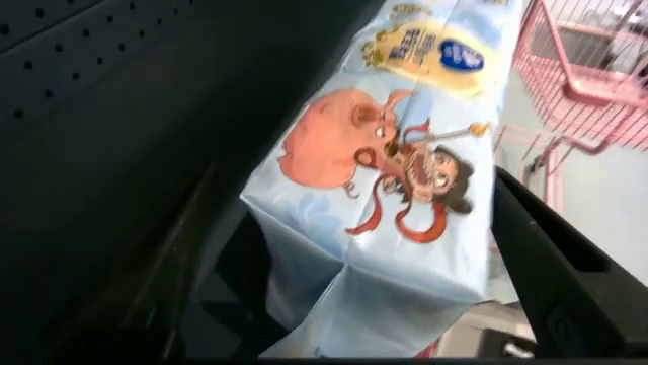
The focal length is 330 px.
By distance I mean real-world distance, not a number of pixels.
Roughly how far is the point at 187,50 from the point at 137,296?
0.323 meters

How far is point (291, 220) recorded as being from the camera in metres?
0.095

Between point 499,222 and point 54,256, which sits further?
point 54,256

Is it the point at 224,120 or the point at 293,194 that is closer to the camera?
the point at 293,194

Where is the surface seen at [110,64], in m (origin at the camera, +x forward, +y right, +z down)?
(0.286, -0.183, -0.107)

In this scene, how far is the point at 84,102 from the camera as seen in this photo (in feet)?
0.896

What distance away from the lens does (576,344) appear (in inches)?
2.86

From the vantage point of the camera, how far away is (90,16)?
258 millimetres

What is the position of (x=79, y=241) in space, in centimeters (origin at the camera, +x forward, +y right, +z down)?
(20.7, -15.3, 3.4)

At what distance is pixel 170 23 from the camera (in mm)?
327

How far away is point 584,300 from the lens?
0.071m

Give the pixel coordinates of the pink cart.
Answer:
(552, 75)

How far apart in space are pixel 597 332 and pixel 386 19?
15.1 cm

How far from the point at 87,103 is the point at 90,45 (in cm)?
4.7

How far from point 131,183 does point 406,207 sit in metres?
0.211

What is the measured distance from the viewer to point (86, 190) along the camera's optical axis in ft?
0.750

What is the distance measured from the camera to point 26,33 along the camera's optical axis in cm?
22.5

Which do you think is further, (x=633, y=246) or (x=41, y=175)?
(x=633, y=246)
